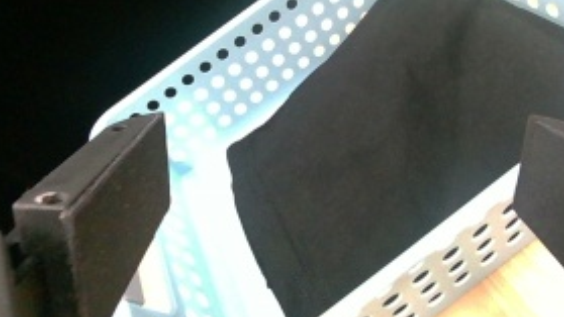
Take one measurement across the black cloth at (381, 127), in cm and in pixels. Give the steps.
Physical span ≈ 21.8 cm
Endpoints: (247, 233), (529, 12)
Span in pixels = √((529 − 247)² + (233 − 12)²) = 358 px
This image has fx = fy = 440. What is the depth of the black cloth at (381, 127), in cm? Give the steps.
Depth = focal length × physical span / span in pixels = 440 × 21.8 / 358 = 26.8 cm
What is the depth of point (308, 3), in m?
0.32
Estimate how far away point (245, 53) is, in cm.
31.6
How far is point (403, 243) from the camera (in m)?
0.22
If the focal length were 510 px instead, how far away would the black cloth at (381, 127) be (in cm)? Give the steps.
Depth = focal length × physical span / span in pixels = 510 × 21.8 / 358 = 31.1 cm
